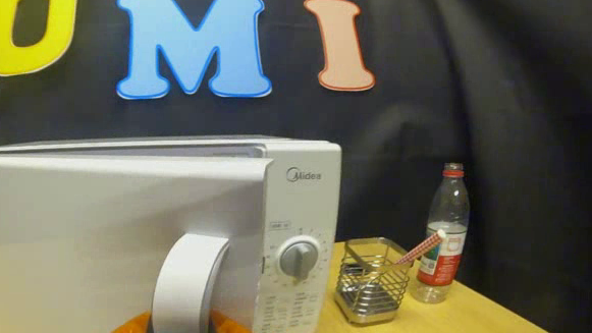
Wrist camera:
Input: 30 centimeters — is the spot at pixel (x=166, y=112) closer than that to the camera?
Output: Nope.
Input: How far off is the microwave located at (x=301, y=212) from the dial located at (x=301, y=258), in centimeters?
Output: 4.7 centimeters.
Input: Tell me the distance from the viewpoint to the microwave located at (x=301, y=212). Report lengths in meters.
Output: 0.285 meters.
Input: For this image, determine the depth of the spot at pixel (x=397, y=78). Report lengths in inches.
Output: 32.0 inches.
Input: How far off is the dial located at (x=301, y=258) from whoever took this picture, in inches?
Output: 11.3 inches.
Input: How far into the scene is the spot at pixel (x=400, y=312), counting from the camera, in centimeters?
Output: 39.3 centimeters.
